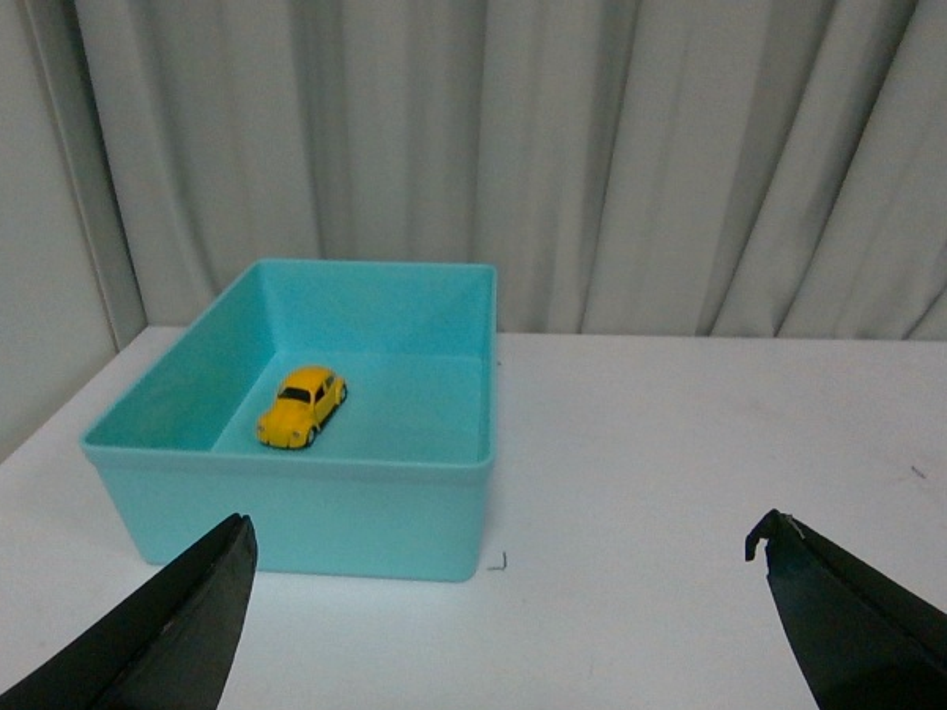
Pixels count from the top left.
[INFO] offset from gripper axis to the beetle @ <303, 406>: Left 121 mm; down 200 mm.
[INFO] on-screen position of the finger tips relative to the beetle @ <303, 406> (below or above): Below.
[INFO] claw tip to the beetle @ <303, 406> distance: 428 mm.
